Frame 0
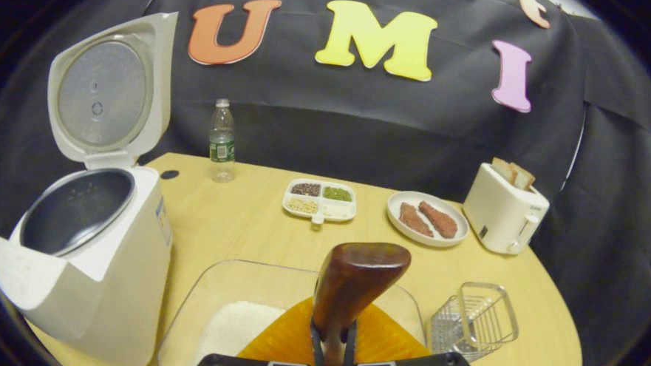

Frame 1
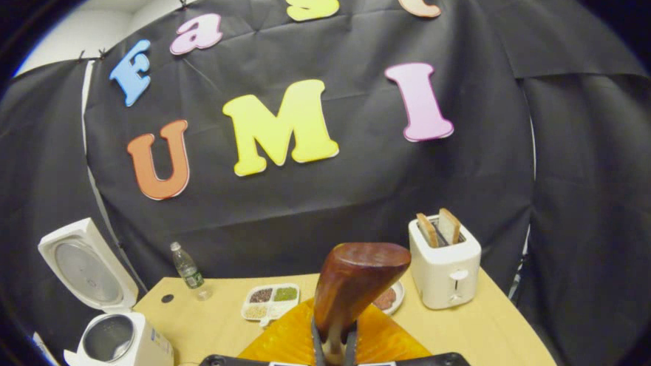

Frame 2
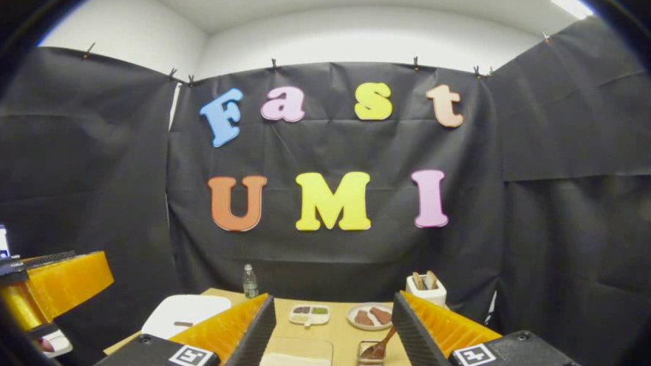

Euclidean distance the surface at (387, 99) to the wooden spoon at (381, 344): 131.3 centimeters
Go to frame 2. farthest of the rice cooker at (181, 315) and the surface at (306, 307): the surface at (306, 307)
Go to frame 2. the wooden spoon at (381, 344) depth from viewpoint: 47.0 centimeters
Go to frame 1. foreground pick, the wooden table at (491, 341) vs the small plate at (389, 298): the wooden table
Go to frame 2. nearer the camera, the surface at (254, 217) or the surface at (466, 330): the surface at (466, 330)
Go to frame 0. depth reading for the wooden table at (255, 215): 45.1 centimeters
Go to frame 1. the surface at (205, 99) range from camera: 75.9 centimeters
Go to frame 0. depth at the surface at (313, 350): 7.6 centimeters
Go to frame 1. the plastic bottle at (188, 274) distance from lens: 57.5 centimeters
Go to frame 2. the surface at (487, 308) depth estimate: 93.2 centimeters
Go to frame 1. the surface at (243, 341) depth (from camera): 40.6 centimeters
